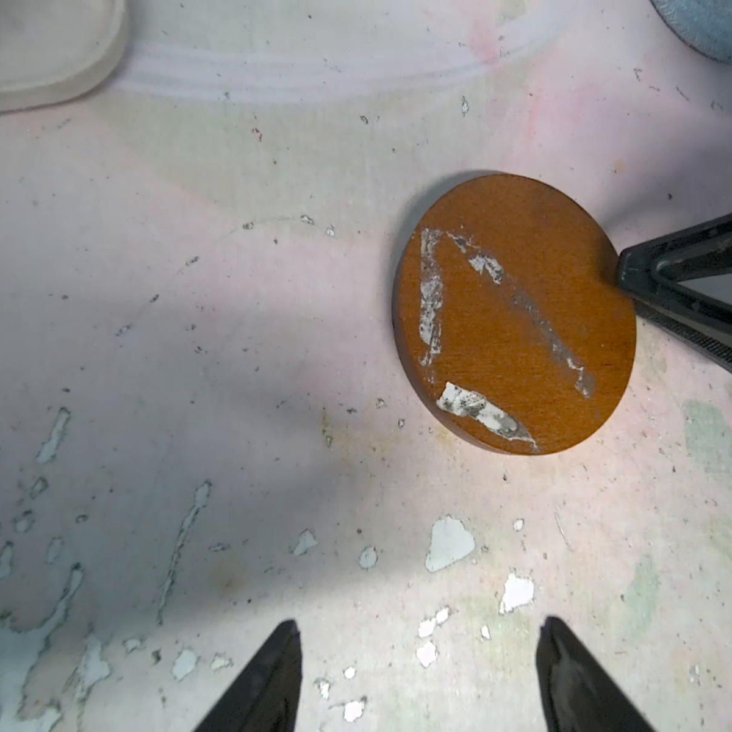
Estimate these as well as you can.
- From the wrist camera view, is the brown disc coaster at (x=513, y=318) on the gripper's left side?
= No
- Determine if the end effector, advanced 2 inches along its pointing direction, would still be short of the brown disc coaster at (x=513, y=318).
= Yes
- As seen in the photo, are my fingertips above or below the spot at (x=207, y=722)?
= Above
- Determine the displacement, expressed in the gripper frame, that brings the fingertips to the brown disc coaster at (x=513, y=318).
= 1.6 inches right, 1.6 inches up and 3.9 inches forward
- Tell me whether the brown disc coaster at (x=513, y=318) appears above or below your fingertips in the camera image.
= Above
